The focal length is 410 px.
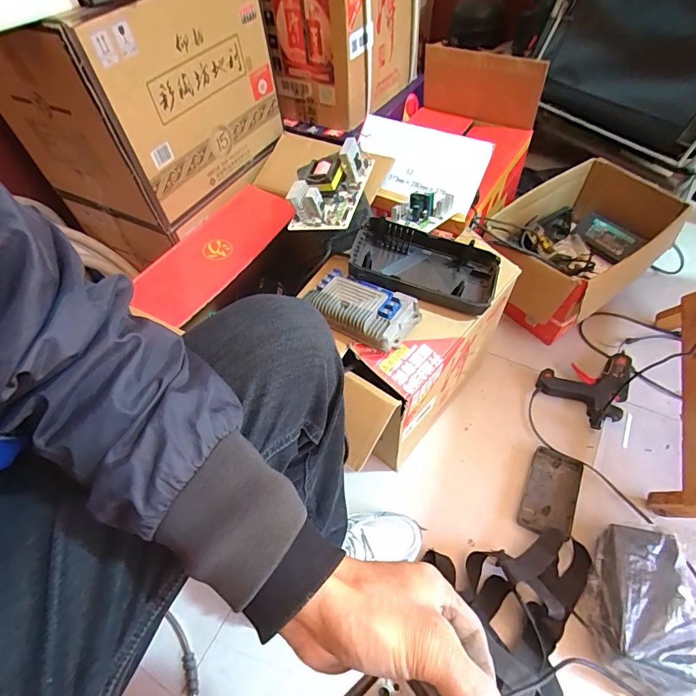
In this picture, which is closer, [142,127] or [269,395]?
[269,395]

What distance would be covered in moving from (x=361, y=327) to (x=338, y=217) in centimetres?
22.2

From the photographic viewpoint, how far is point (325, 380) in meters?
0.362

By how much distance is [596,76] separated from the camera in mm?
906

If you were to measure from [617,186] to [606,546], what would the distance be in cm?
75.6

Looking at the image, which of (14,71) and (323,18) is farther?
(323,18)

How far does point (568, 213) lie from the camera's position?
103.5cm

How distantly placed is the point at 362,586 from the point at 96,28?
0.734 metres

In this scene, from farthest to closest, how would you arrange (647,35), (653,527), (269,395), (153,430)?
1. (647,35)
2. (653,527)
3. (269,395)
4. (153,430)

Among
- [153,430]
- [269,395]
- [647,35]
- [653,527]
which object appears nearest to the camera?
[153,430]

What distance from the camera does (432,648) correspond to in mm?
213

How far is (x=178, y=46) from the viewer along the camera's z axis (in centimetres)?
66.1

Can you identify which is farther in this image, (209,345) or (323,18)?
(323,18)

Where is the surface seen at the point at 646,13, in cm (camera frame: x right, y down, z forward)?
(49.7, -55.7, 68.6)

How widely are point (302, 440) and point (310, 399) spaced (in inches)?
1.68

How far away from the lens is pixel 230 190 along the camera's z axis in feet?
2.832

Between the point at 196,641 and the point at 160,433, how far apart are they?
0.572m

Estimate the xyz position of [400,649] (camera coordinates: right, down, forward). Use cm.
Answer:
(2.8, 15.8, 21.7)

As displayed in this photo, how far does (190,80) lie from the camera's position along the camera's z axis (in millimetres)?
700

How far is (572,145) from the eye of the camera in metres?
1.005

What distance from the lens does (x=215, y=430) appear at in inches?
10.44

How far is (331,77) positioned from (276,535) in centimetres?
91.7

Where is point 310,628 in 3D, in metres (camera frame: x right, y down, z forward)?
(-0.022, 0.160, 0.235)
